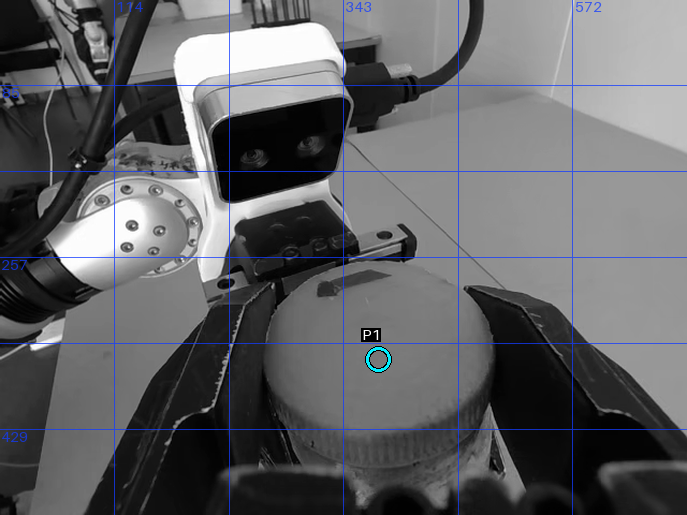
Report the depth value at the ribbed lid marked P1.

80 millimetres

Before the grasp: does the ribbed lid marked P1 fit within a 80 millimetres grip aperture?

Yes

